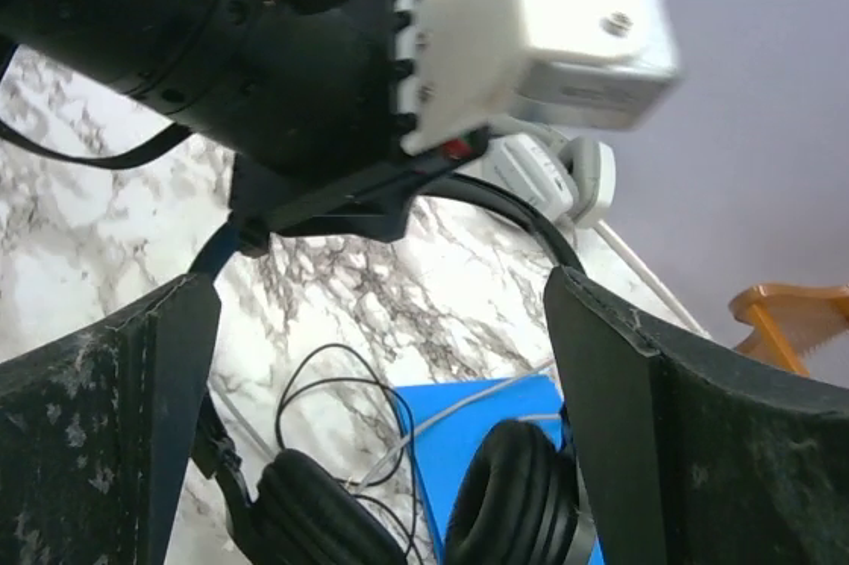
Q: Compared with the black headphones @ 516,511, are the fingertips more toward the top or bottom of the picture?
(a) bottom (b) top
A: (b)
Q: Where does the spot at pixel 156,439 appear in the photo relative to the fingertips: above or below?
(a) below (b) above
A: (a)
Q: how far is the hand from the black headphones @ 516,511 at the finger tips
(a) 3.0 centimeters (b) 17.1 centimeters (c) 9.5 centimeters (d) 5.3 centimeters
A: (c)
